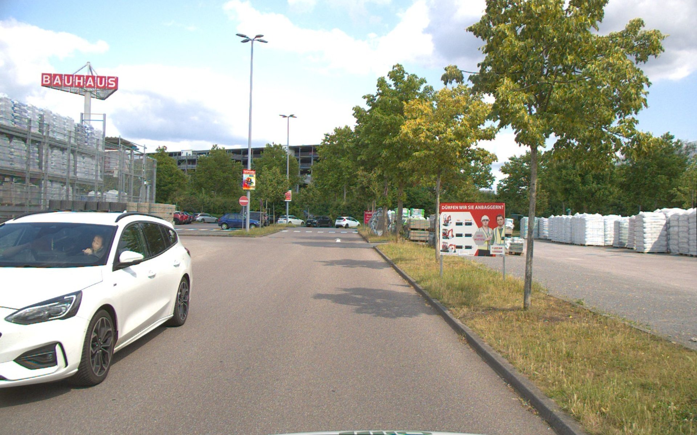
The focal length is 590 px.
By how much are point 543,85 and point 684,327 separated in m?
3.62

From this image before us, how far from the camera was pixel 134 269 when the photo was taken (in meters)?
6.12

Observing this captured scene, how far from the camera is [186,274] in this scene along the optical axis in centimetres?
786

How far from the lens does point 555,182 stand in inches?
1877

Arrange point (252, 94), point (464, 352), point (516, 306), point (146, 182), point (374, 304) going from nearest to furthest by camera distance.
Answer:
point (464, 352)
point (516, 306)
point (374, 304)
point (146, 182)
point (252, 94)

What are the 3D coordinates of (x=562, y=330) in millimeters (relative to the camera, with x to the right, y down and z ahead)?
(2479, 1320, 6989)

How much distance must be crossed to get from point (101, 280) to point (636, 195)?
2965 inches

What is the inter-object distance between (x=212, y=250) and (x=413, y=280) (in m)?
12.6

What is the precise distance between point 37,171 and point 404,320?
57.0 ft

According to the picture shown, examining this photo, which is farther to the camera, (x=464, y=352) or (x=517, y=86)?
(x=517, y=86)

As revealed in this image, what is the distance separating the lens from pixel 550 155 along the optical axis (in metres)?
7.66

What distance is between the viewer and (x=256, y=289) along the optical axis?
1187 cm

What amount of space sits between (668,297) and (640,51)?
5.30 meters

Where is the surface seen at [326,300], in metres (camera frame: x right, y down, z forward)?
(-0.48, 1.46, 10.35)

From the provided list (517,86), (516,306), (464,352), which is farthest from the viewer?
(516,306)

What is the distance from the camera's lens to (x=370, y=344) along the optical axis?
7012 mm

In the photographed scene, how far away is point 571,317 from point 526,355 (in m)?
2.22

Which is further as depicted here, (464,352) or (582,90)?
(582,90)

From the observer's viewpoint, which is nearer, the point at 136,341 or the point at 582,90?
the point at 136,341

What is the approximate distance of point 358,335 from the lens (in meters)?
7.48

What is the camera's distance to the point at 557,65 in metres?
7.91

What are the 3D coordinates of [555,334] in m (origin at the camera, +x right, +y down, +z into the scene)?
(2.34, 1.34, 6.84)

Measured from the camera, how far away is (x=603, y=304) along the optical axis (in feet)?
32.1
